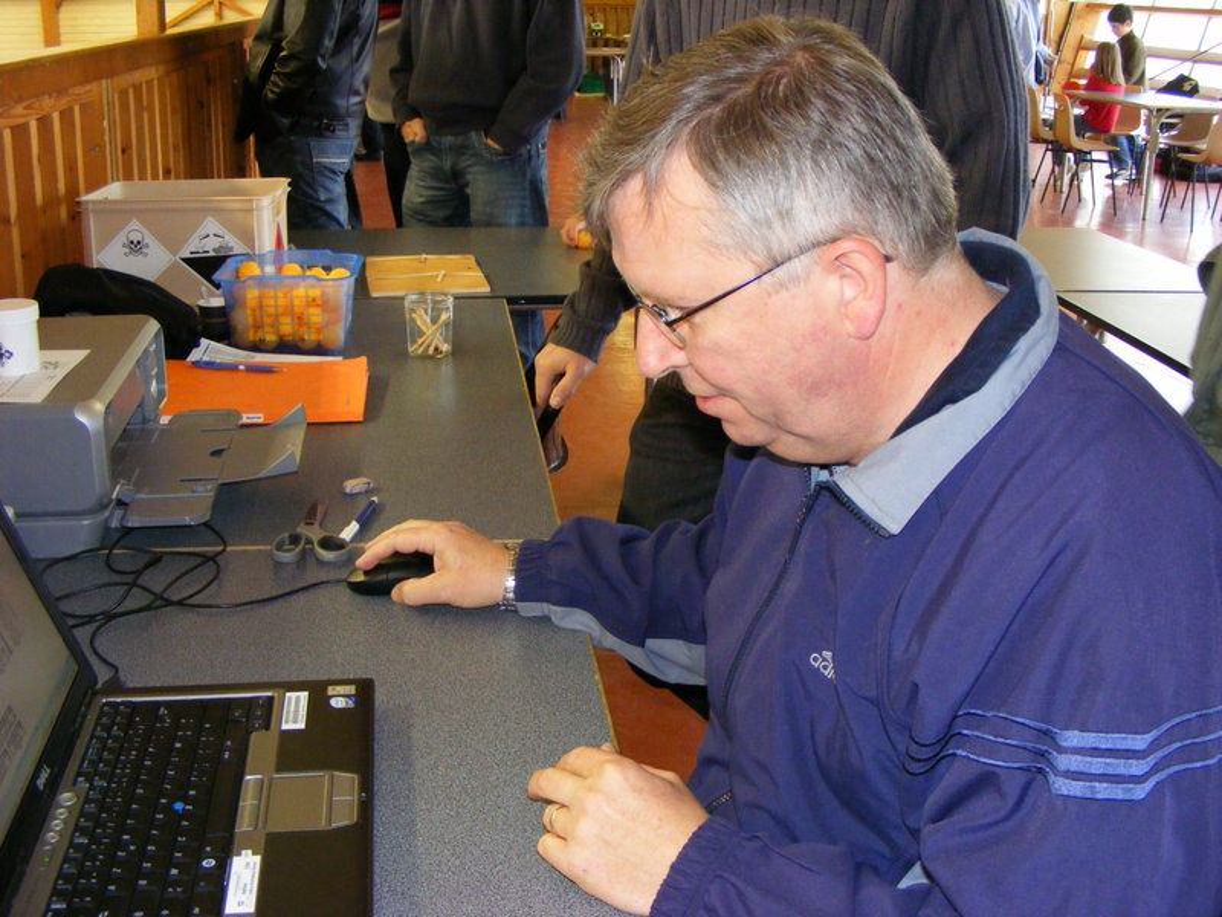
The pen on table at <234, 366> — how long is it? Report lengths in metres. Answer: It's about 0.13 m long.
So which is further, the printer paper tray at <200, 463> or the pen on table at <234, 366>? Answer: The pen on table is deeper.
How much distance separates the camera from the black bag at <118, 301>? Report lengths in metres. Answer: About 2.49 m.
